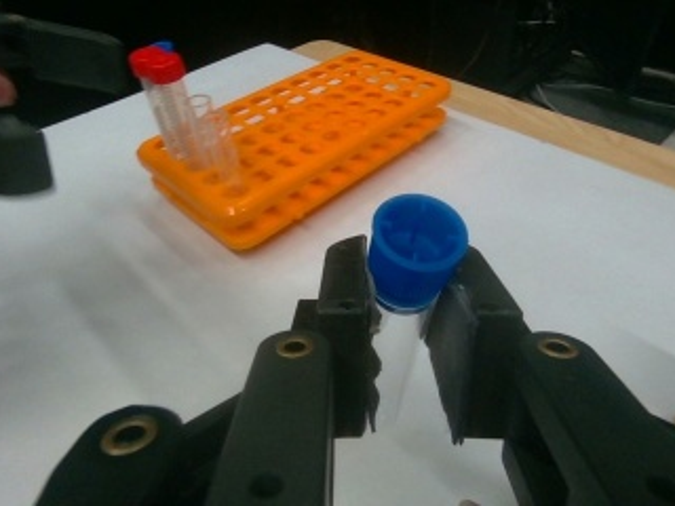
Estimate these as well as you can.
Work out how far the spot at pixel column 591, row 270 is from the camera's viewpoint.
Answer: roughly 11.4 inches
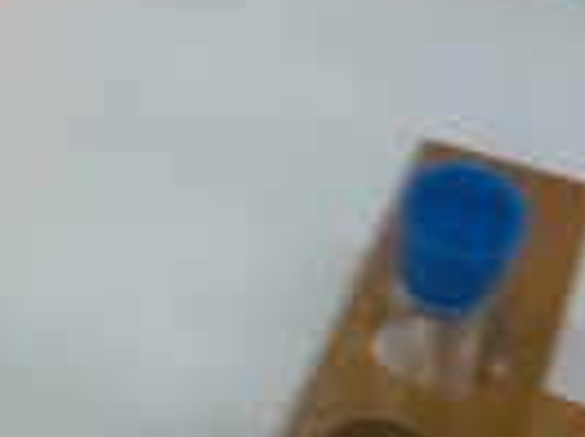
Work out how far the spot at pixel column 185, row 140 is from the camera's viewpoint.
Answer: roughly 12.6 inches
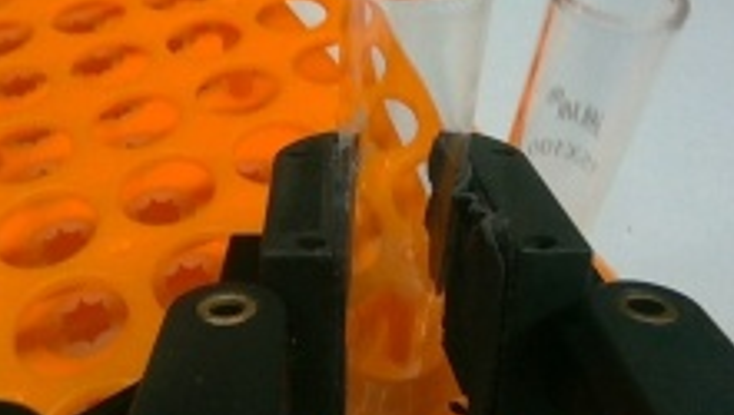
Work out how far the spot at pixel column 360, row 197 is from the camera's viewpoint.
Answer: roughly 3.0 inches
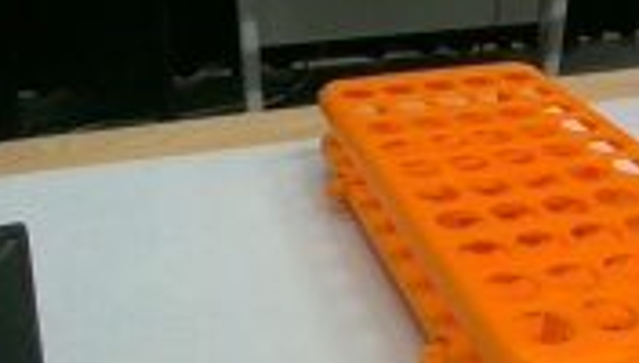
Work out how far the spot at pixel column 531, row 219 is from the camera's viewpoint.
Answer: roughly 11.8 inches
